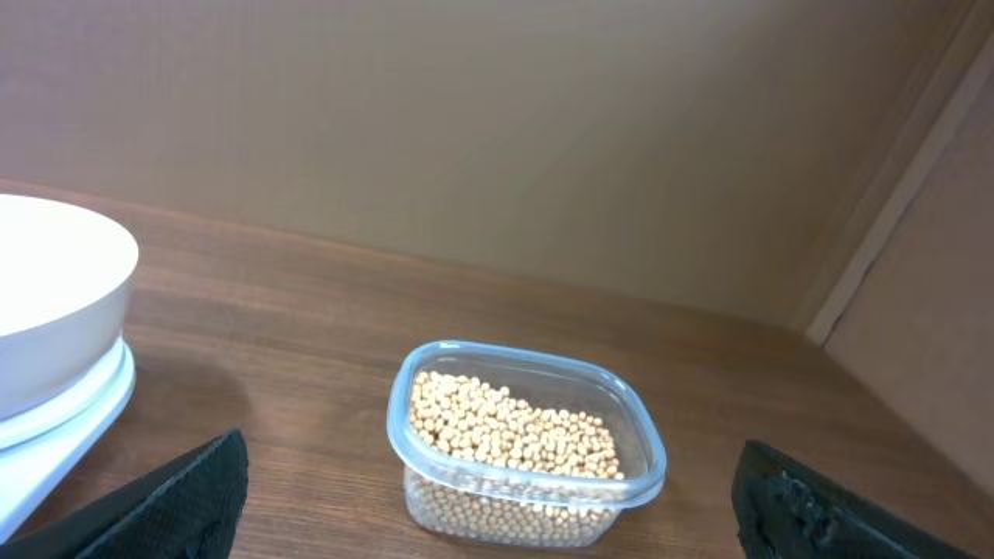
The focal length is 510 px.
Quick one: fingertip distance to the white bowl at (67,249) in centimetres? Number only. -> 36.1
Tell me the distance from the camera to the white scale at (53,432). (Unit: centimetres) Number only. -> 26.1
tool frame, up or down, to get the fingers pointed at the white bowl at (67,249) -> down
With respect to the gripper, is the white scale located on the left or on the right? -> left
